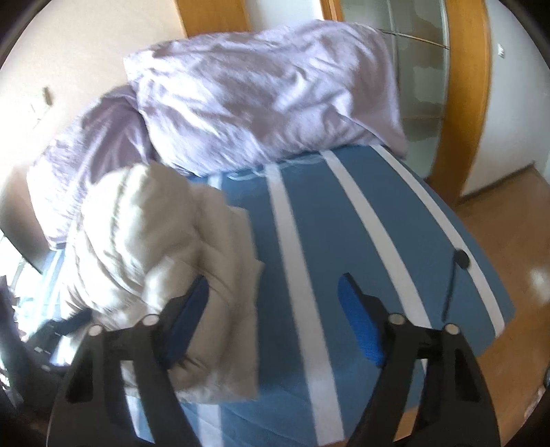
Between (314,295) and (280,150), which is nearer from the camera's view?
(314,295)

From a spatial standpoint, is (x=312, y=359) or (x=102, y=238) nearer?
(x=102, y=238)

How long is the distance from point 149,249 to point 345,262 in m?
0.220

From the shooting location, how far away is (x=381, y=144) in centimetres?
42.9

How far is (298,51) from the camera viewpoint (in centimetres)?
32.0

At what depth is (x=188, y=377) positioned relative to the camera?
0.368 feet

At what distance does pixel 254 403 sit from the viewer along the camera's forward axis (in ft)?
0.525

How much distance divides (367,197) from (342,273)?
147mm

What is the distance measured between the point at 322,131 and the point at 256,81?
6.64 inches

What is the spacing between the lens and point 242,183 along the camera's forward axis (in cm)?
41.4

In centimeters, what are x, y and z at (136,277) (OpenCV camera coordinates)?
(-11.0, 4.2, 13.9)

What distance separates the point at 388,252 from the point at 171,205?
0.258 m

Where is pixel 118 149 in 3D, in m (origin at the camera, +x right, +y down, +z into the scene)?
(-0.375, -0.183, 0.384)

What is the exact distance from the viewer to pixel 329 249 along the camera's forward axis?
273 millimetres

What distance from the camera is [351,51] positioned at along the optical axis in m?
0.313

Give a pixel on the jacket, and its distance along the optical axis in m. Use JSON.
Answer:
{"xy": [144, 234], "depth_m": 0.141}

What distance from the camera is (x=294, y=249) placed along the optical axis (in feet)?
0.934

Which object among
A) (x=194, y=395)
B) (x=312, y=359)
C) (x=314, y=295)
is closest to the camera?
(x=194, y=395)
